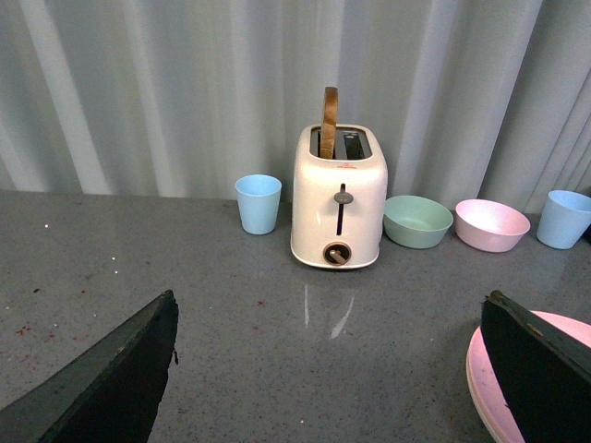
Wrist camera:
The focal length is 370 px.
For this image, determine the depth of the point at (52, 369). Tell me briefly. Looking through the camera, the point at (52, 369) is about 39.8 centimeters away.
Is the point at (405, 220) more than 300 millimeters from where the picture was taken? yes
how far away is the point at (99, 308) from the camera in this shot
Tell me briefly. In this image, the depth of the point at (99, 308) is roughly 47.9 centimeters.
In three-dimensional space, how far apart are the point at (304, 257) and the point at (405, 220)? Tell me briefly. A string stretched from the point at (304, 257) to the point at (405, 220) would measure 24.8 centimeters.
